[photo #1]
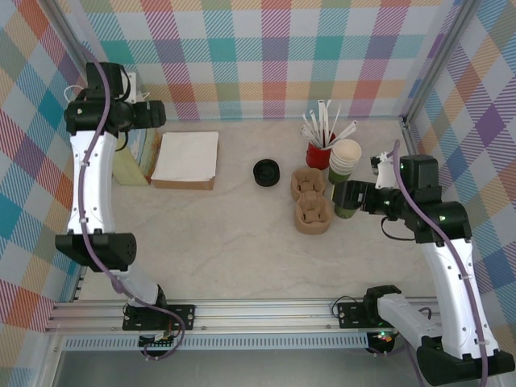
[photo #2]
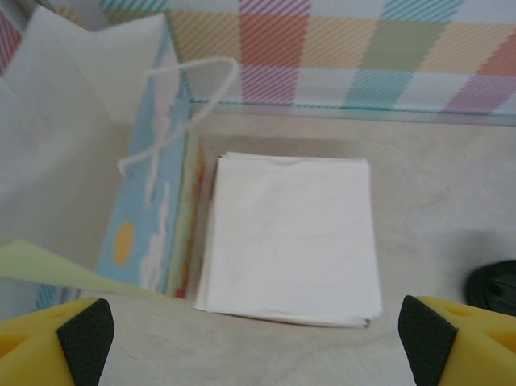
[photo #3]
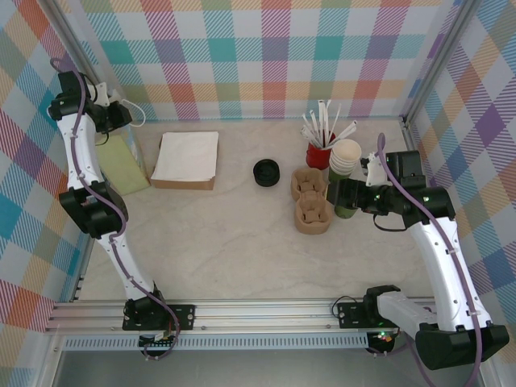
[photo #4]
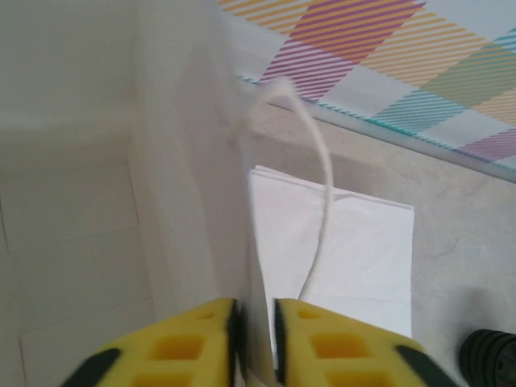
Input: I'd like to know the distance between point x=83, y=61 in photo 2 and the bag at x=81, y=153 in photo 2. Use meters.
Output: approx. 0.097 meters
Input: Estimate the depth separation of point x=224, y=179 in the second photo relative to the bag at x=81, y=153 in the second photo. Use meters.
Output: approx. 0.091 meters
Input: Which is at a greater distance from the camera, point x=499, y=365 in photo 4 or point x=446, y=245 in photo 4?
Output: point x=446, y=245 in photo 4
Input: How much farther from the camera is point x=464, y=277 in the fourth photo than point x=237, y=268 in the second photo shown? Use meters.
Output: 0.065 meters
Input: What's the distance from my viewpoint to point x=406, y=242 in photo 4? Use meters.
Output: approx. 0.348 meters
